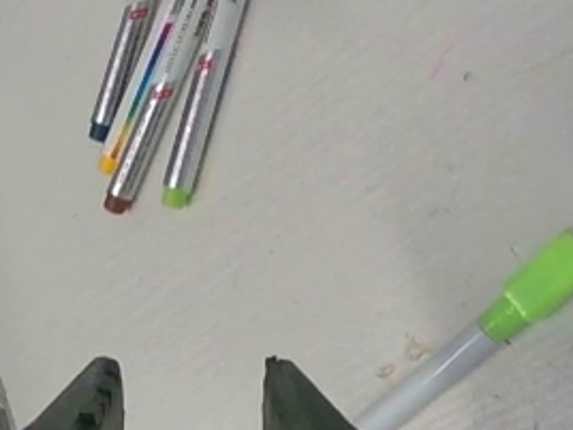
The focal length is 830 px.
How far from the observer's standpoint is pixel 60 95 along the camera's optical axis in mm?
356

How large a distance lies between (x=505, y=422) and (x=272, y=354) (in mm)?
83

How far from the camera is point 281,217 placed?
286mm

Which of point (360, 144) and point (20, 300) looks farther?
point (20, 300)

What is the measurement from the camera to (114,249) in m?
0.33

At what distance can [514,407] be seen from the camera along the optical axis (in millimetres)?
237

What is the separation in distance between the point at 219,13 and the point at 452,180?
106 millimetres

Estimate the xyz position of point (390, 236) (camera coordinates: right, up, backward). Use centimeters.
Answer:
(3.1, -0.7, -26.2)

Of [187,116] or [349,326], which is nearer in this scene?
[349,326]

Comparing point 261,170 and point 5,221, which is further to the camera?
point 5,221

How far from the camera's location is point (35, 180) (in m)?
0.36

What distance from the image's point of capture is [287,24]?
288mm

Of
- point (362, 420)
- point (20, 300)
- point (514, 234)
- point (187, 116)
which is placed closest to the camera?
point (514, 234)

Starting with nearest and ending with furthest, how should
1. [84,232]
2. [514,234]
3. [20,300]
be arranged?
[514,234], [84,232], [20,300]

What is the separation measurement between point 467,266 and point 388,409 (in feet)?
0.16

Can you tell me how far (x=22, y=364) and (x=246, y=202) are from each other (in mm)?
147

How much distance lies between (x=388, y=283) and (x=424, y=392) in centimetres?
3.5

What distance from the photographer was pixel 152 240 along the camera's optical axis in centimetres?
32.1

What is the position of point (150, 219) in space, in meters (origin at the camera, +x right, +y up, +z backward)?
(-0.053, -0.002, -0.322)

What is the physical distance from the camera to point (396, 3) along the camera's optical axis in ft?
0.87

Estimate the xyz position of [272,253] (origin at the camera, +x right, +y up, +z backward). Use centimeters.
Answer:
(-0.5, -1.3, -28.8)

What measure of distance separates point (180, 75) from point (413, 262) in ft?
0.37

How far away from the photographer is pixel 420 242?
0.841ft
